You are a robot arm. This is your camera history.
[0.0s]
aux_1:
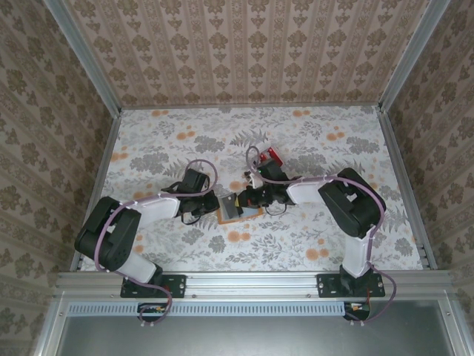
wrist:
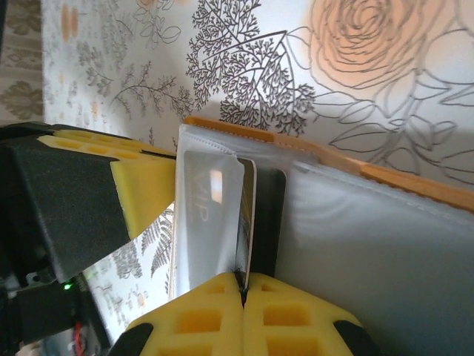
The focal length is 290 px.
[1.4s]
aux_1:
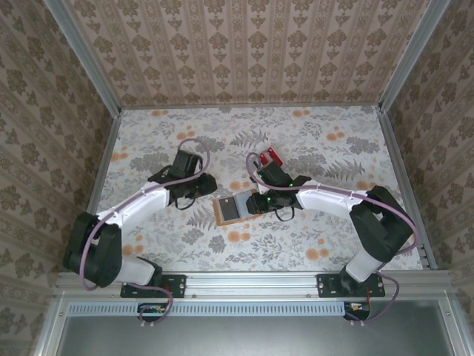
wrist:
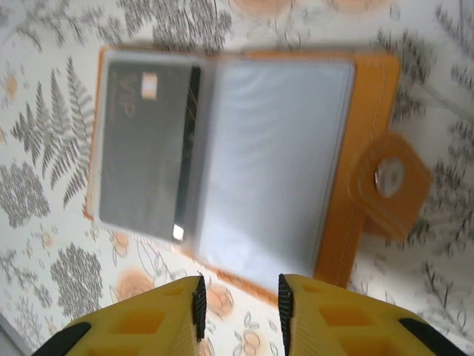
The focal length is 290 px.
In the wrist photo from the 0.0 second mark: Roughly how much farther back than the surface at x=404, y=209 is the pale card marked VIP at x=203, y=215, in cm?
About 4.8 centimeters.
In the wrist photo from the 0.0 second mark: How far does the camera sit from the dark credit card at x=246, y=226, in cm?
About 8.5 centimeters.
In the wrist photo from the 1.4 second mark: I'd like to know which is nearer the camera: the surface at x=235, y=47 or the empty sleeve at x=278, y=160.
The empty sleeve at x=278, y=160.
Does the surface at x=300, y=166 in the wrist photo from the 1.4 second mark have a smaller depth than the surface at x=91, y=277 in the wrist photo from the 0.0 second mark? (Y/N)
Y.
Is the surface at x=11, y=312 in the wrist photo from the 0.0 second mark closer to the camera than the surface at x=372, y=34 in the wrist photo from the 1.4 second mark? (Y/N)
N.
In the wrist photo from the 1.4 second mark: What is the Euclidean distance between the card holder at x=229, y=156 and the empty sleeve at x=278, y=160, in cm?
About 2.3 centimeters.
